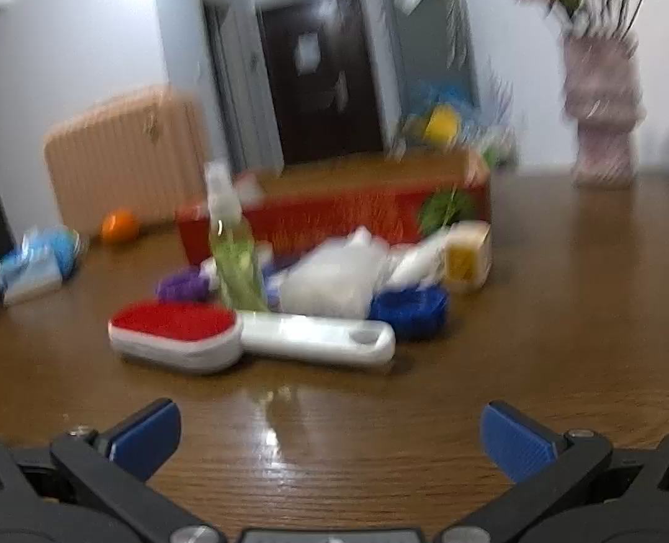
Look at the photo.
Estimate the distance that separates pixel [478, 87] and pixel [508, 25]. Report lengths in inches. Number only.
41.1

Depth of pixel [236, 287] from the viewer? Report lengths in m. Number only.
0.324

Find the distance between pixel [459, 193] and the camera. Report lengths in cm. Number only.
39.6

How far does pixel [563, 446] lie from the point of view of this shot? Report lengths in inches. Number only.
3.3

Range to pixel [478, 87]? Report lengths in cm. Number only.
274.6

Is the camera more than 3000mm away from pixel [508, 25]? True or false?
False

